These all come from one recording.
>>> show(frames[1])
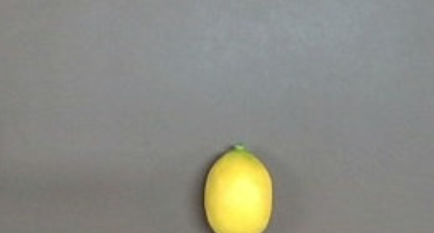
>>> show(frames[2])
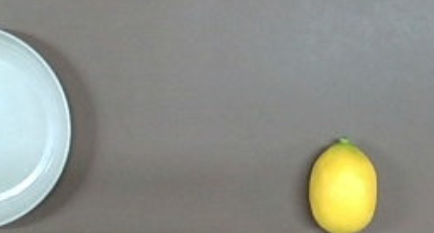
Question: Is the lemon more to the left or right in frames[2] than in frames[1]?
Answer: Right.

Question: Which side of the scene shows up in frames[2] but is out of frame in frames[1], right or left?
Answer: Left.

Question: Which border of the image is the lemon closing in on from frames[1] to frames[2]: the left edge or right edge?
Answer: Right edge.

